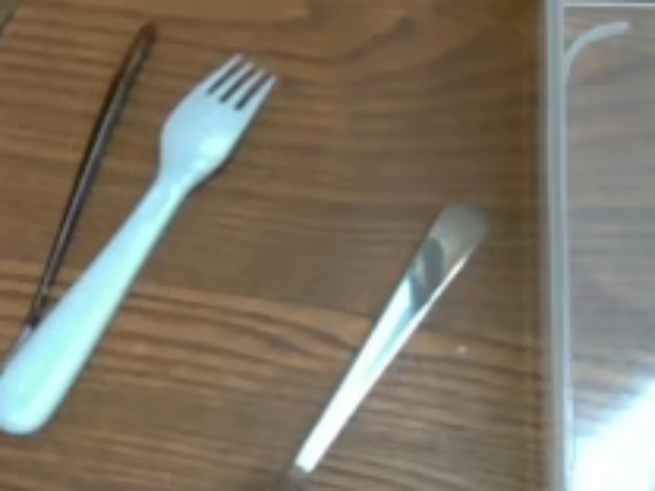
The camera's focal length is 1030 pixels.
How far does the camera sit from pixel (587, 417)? 34.8 centimeters
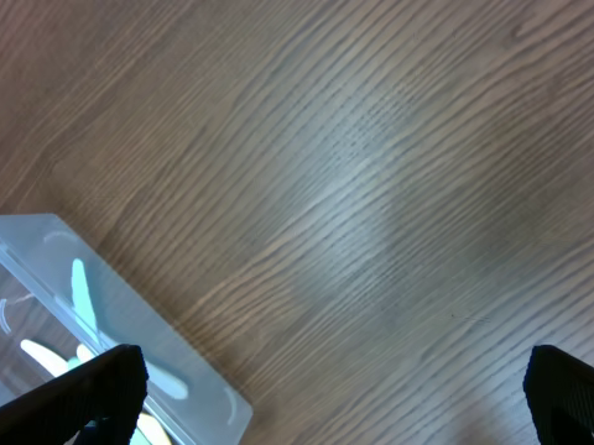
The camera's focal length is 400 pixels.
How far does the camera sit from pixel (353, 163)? 34.4 centimeters
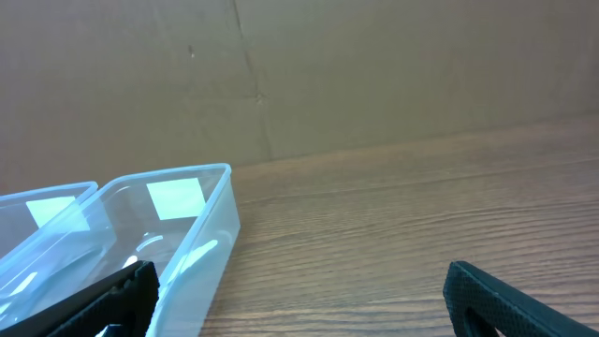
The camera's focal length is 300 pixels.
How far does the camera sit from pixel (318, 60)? 55.2 centimeters
